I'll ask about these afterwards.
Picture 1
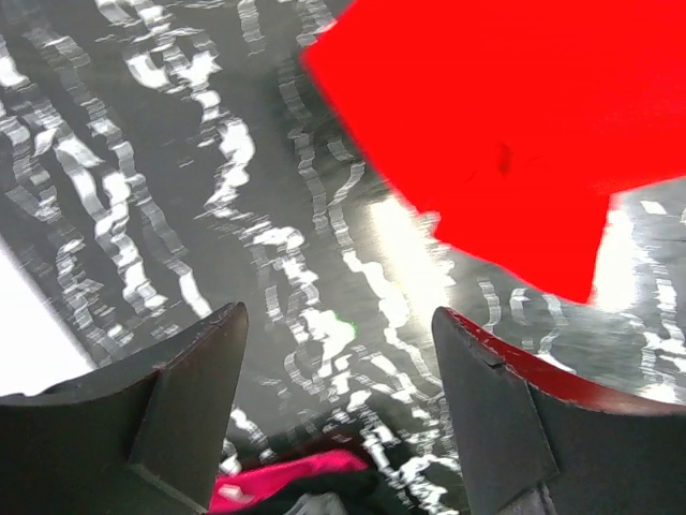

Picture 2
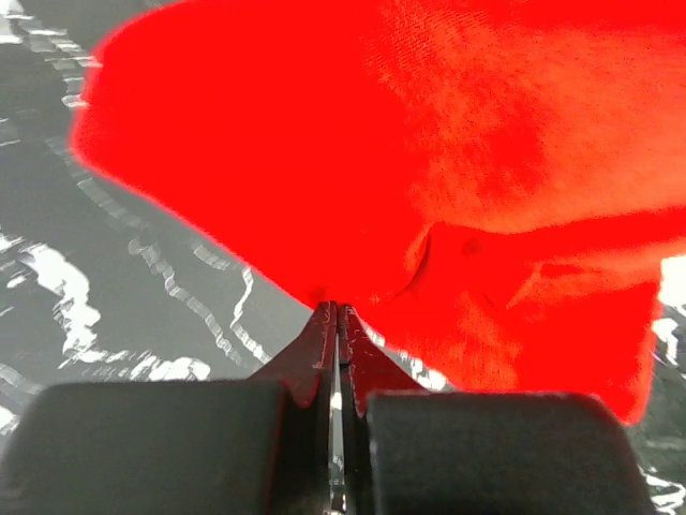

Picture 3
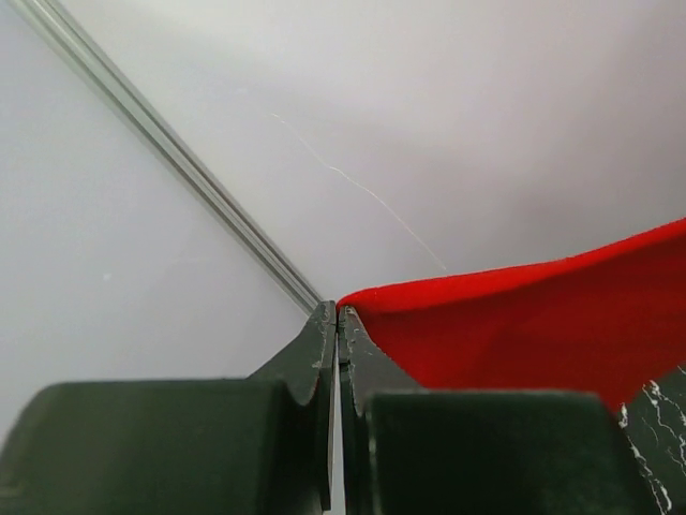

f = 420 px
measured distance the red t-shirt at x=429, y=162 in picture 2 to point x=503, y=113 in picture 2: 2.7 cm.
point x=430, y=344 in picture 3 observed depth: 18.1 cm.
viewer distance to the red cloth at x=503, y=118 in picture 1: 22.3 cm.
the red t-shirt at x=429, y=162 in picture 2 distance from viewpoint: 13.7 cm.
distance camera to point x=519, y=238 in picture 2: 14.5 cm.
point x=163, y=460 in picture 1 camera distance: 8.2 cm.
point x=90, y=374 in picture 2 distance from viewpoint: 21.8 cm.
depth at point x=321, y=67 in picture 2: 12.3 cm.
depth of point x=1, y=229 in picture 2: 16.9 cm.
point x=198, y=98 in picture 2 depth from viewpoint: 13.1 cm.
